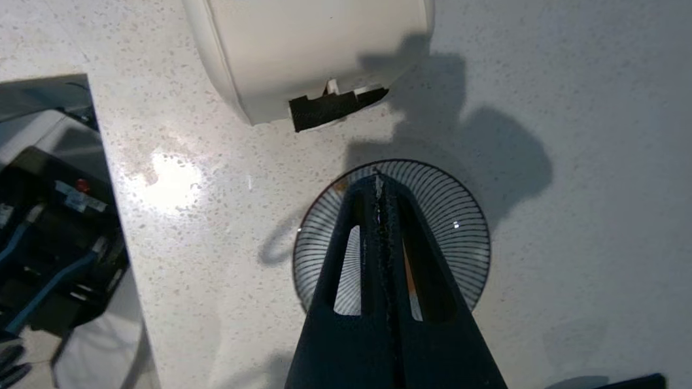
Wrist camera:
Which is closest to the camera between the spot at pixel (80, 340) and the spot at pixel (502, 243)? the spot at pixel (502, 243)
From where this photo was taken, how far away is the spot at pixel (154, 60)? about 349 mm
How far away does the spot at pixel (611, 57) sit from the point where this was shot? about 422 mm
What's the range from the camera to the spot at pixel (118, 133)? about 350 mm
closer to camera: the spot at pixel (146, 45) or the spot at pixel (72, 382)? the spot at pixel (146, 45)
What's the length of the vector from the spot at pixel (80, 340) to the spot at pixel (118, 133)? about 814 mm
